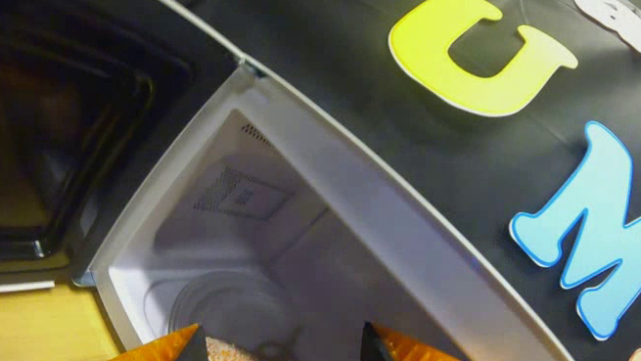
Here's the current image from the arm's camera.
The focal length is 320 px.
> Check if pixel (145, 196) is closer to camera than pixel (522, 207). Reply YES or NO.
YES
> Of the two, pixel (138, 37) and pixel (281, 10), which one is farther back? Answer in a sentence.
Out of pixel (138, 37) and pixel (281, 10), the one further from the camera is pixel (281, 10).
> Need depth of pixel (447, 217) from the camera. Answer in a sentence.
From the viewpoint of this photo, pixel (447, 217) is 433 mm away.
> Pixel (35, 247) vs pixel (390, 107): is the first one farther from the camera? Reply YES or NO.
NO
